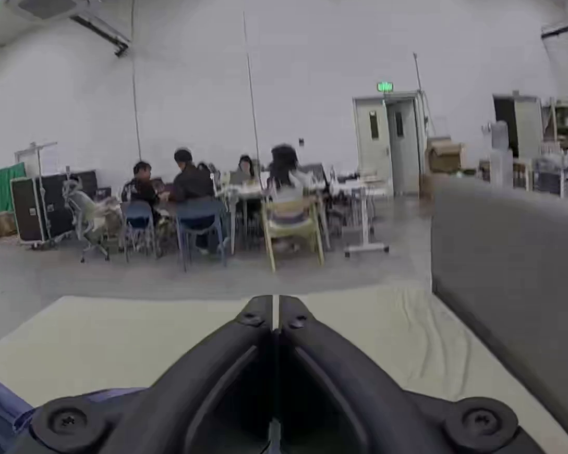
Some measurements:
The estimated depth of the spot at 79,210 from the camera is 3.31 metres.
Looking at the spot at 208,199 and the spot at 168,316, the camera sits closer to the spot at 168,316.
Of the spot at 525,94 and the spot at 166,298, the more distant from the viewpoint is the spot at 525,94.
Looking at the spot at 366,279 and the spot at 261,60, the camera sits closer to the spot at 366,279.
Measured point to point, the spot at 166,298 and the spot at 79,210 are 1.96 metres apart.
